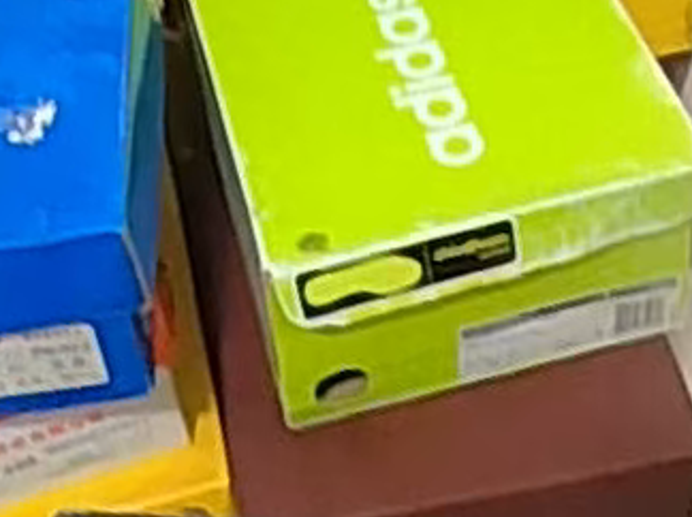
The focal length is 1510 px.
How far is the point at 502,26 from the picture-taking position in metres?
0.69

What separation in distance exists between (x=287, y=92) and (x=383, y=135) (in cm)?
5.3

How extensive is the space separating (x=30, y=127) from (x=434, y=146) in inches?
6.73

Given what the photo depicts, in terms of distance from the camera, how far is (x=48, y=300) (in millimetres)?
585

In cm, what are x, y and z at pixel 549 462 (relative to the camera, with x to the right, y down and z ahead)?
(9.0, 8.9, 66.9)

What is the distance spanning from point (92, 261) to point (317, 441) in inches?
6.36

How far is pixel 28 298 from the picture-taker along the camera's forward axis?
1.919ft

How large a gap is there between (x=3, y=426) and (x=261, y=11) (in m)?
0.23

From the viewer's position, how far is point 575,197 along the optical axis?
2.034ft

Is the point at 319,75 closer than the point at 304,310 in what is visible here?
No

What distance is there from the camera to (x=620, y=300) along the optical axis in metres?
0.69

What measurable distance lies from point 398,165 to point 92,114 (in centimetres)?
13.3

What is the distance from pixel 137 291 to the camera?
0.57 meters

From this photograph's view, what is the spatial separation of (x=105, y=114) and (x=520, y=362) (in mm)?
223

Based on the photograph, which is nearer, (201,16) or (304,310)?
(304,310)

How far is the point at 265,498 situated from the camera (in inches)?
26.70

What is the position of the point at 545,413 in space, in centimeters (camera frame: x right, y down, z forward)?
(9.0, 7.0, 68.5)

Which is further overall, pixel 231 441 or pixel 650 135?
pixel 231 441

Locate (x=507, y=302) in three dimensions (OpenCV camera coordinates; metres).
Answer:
(0.071, 0.019, 0.664)

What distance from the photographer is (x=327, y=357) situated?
0.66 m

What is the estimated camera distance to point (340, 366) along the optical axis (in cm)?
66.3
